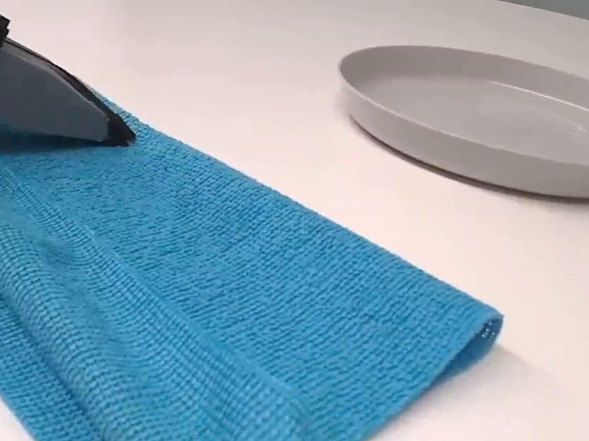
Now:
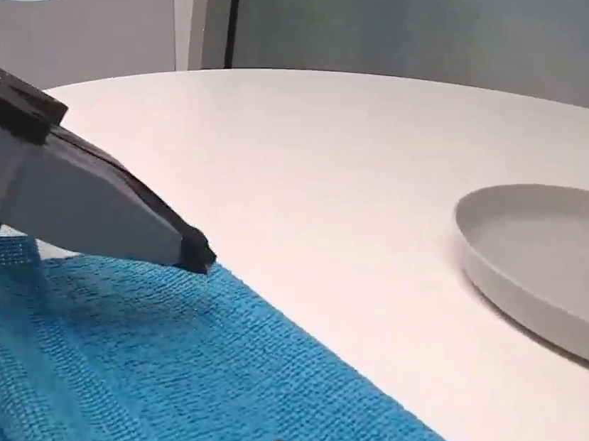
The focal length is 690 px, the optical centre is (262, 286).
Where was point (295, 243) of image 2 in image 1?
[201, 99]
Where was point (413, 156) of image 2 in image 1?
[316, 36]
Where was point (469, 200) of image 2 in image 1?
[352, 58]
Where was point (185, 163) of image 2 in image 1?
[98, 45]
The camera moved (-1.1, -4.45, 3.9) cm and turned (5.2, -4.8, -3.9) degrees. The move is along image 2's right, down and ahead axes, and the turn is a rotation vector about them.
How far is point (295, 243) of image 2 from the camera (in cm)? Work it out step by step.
In image 1: (201, 99)
Lens distortion: small
With the camera's turn undone = (201, 99) rotated by (-5.2, 4.8, 3.9) degrees = (270, 164)
Parallax in y = 164 - 243 = -79 px
Pixels from centre = 164 - 286 = -122 px
Depth = (focal length × move down - pixels from centre × move ahead) / parallax = (690 × (-4.45) - (-122) × 3.9) / (-79) = (-3070.5 - (-475.8)) / (-79) = -2594.7 / (-79) = 32.8 cm
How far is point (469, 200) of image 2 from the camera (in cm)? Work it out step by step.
In image 1: (352, 58)
Lens distortion: small
With the camera's turn undone = (352, 58) rotated by (-5.2, 4.8, 3.9) degrees = (422, 131)
Parallax in y = 131 - 200 = -69 px
Pixels from centre = 131 - 286 = -155 px
Depth = (focal length × move down - pixels from centre × move ahead) / parallax = (690 × (-4.45) - (-155) × 3.9) / (-69) = (-3070.5 - (-604.5)) / (-69) = -2466 / (-69) = 35.7 cm
